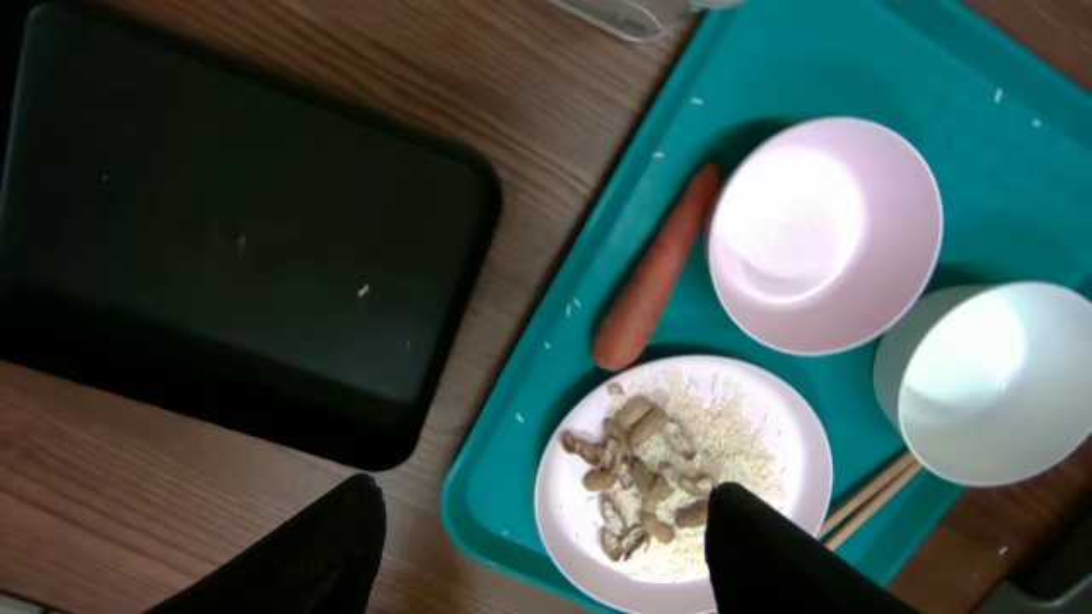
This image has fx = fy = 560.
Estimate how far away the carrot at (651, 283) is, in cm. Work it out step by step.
Real size ≈ 12.5 cm
Opposite edges: (605, 367), (716, 167)
Apparent size = √((716 - 605)² + (367 - 167)²) = 229 px
Depth = focal length × real size / apparent size = 560 × 12.5 / 229 = 30.6 cm
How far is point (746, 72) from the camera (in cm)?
29.9
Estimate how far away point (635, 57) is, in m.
0.298
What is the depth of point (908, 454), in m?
0.360
